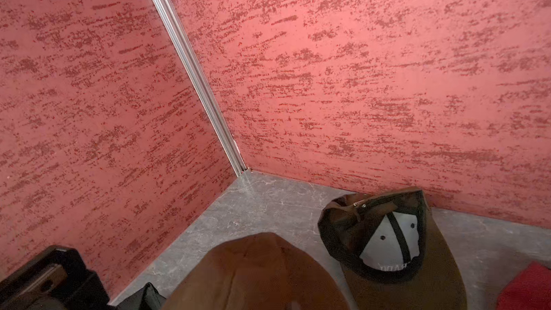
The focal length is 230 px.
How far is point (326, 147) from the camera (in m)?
0.577
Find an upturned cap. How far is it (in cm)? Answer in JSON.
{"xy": [411, 305], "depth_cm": 34.1}
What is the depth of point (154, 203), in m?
0.688
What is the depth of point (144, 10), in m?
0.585
